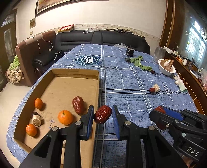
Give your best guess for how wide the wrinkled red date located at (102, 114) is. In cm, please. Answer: It's about 2.0 centimeters across.
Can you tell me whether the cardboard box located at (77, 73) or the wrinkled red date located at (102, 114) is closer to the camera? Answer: I'd say the wrinkled red date.
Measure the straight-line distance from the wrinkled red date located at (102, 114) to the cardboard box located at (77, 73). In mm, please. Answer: ~220 millimeters
